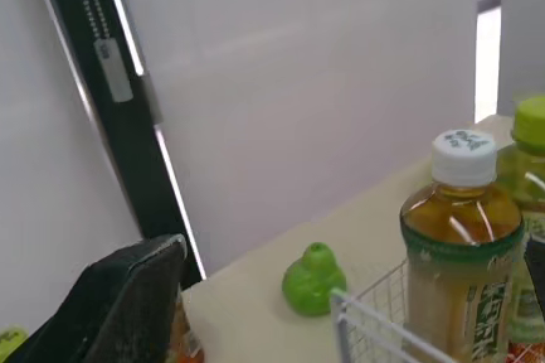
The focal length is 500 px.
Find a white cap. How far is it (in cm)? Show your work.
Pixel: (463, 154)
Opposite edges: (432, 158), (495, 158)
Size in pixels = 495 - 432 = 63 px
Real size ≈ 2.8 cm
Distance = focal length × real size / size in pixels = 500 × 2.8 / 63 = 22.2 cm
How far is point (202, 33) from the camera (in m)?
0.698
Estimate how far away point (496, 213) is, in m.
0.234
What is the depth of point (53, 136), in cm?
63.0
